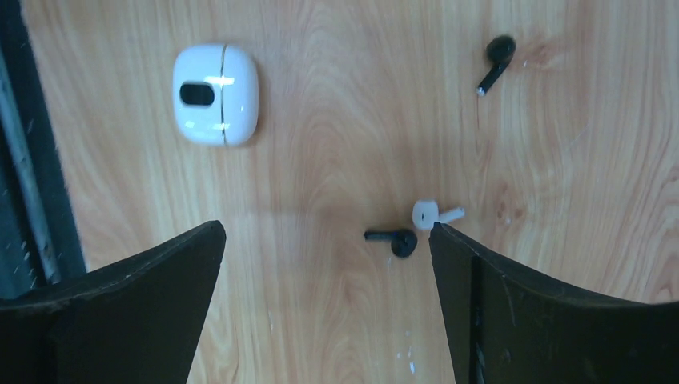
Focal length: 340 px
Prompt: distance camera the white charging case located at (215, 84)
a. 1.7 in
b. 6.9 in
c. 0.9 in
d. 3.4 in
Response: b. 6.9 in

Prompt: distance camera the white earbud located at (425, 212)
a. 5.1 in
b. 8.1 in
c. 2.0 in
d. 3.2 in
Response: b. 8.1 in

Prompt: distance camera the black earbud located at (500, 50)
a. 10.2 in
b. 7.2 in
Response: b. 7.2 in

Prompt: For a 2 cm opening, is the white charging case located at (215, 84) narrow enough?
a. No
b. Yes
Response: a. No

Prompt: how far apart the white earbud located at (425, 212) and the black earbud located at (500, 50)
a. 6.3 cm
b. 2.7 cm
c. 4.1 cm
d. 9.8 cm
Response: d. 9.8 cm

